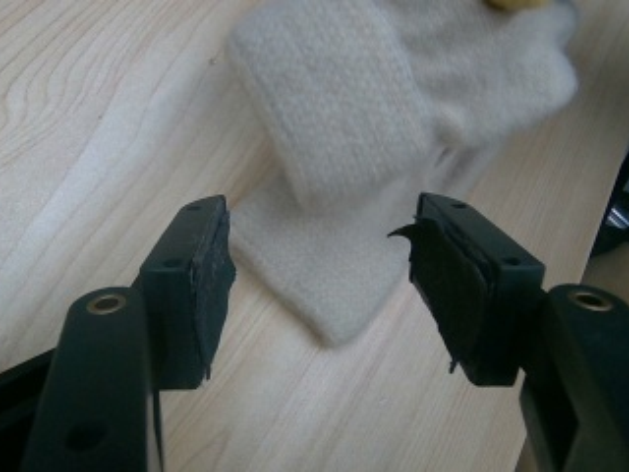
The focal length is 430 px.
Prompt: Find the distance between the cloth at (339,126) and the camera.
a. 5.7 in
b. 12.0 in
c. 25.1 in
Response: a

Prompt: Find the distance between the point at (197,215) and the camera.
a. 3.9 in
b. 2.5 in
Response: a

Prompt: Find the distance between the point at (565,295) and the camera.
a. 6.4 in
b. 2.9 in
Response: b

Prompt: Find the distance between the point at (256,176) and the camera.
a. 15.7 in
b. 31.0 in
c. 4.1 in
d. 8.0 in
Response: d

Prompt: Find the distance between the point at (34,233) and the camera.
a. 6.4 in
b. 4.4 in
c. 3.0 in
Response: a

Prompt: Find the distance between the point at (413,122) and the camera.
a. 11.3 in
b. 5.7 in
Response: b

